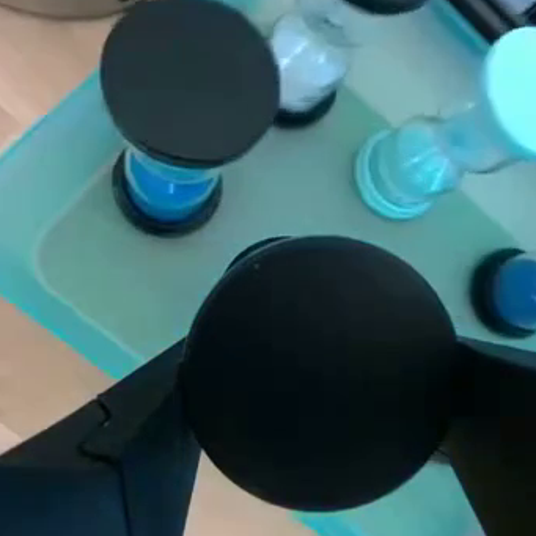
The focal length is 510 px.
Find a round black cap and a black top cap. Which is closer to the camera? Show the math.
Round black cap: pixel (316, 368), depth: about 8.0 cm
Black top cap: pixel (190, 84), depth: about 12.9 cm
Compare the depths: 8.0 < 12.9
Closer: round black cap
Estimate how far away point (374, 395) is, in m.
0.080
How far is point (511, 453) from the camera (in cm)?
7.2
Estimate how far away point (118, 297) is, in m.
0.214
